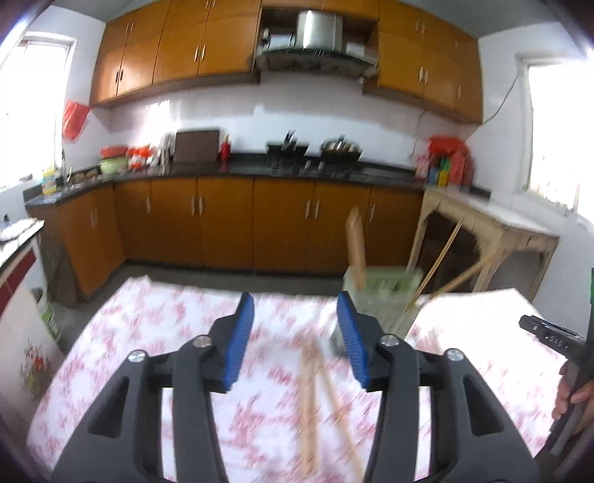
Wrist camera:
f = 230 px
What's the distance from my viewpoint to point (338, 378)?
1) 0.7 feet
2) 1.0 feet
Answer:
2)
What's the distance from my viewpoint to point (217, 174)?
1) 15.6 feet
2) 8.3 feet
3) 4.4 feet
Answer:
3)
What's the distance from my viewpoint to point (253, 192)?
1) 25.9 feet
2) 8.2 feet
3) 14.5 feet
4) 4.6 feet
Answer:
4)
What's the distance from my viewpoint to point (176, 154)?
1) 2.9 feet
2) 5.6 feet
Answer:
2)
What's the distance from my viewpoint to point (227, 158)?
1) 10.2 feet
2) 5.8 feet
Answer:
2)
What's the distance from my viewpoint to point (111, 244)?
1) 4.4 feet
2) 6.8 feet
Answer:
1)
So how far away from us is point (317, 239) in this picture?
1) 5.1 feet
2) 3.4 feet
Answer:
1)
